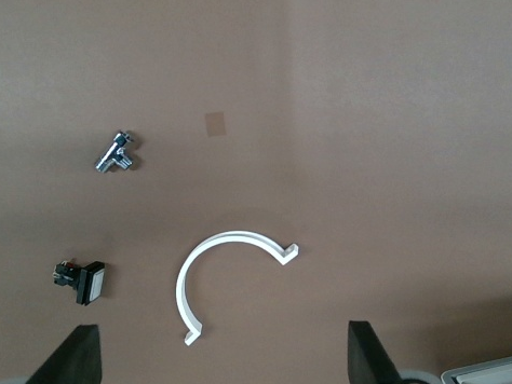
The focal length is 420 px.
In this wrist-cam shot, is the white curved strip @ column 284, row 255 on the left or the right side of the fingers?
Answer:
right
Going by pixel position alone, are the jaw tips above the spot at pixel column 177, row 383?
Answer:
yes
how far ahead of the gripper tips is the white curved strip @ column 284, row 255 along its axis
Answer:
14.8 in
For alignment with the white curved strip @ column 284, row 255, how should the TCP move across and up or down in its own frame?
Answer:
right by 2.0 in, then down by 3.1 in
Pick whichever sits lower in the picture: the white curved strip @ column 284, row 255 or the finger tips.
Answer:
the finger tips
